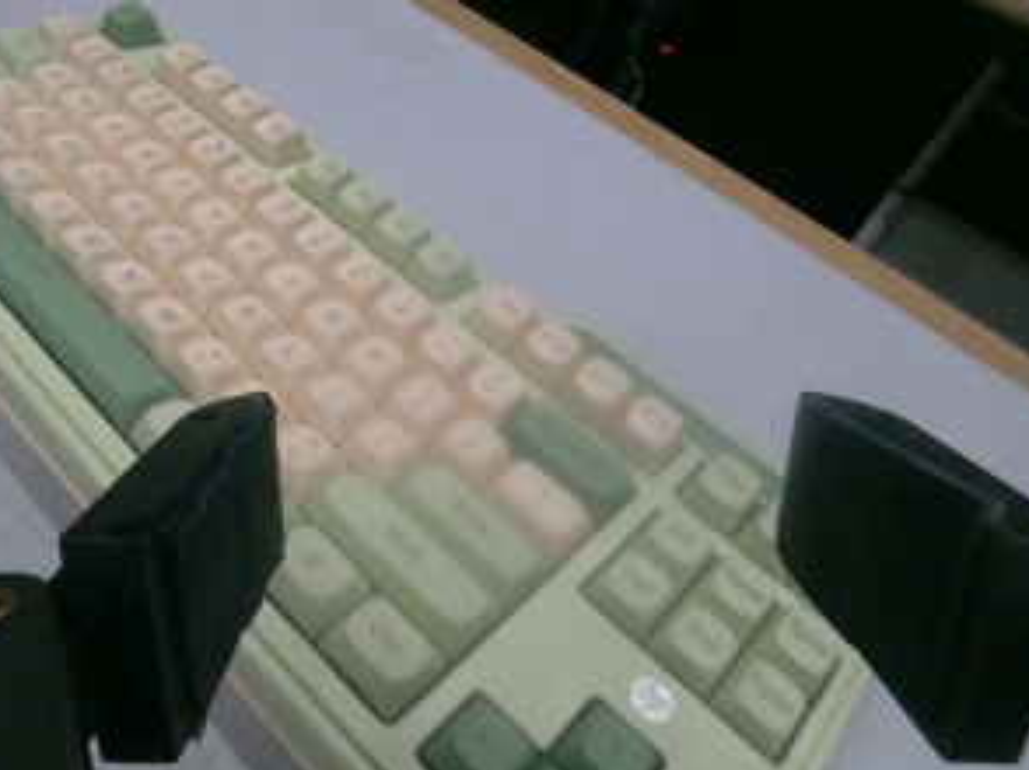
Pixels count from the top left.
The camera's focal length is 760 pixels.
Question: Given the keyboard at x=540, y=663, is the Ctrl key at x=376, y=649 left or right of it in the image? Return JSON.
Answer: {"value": "left"}

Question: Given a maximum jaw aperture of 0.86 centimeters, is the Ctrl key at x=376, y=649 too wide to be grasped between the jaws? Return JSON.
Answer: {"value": true}

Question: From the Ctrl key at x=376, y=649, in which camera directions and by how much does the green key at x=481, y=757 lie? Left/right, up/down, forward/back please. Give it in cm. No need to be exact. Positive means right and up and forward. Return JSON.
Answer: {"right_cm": 2, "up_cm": -2, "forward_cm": -1}

